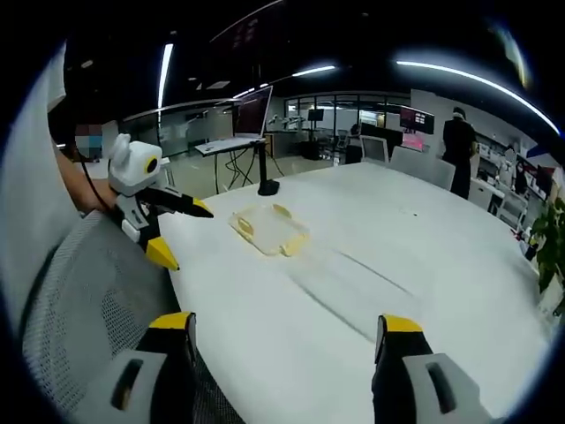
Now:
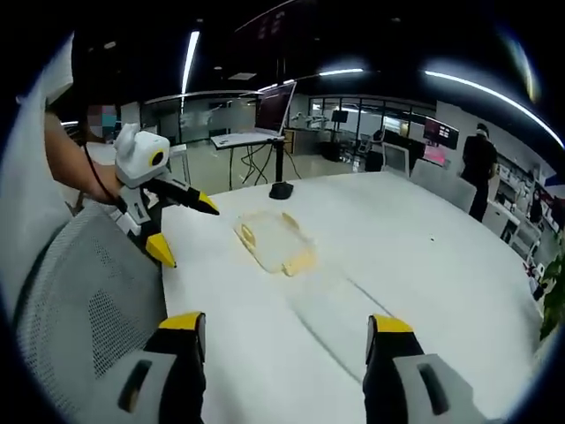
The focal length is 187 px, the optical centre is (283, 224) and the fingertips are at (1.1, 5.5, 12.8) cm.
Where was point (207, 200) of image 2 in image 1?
[200, 204]
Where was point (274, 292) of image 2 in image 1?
[276, 271]
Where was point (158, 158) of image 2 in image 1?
[152, 165]
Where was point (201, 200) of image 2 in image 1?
[195, 205]
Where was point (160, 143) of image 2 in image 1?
[153, 150]
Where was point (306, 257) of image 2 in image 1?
[301, 240]
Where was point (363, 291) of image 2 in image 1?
[358, 261]
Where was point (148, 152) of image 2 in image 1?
[143, 159]
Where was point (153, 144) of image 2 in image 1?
[147, 151]
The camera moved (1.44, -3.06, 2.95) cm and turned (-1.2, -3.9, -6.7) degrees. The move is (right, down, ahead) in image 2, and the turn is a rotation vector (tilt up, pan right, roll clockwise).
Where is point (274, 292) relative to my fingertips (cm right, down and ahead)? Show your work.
Match in image 1: (276, 271)
Lens distortion: too large to triangulate
Estimated depth ≈ 25.6 cm
Right of the camera ≈ -1.4 cm
Down from the camera ≈ 9.8 cm
From the fingertips = (right, down, depth) − fingertips = (-1.4, 9.8, 25.6) − (1.1, 5.5, 12.8) = (-2.5, 4.3, 12.8) cm
Would closing now pinch that exact spot? no
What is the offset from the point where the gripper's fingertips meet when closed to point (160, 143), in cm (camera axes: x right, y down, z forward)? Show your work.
Match in image 1: (153, 150)
Lens distortion: too large to triangulate
Estimated depth ≈ 19.3 cm
Right of the camera ≈ -16.7 cm
Down from the camera ≈ -11.0 cm
From the fingertips = (right, down, depth) − fingertips = (-16.7, -11.0, 19.3) − (1.1, 5.5, 12.8) = (-17.8, -16.5, 6.5) cm
Would closing now pinch that exact spot? no
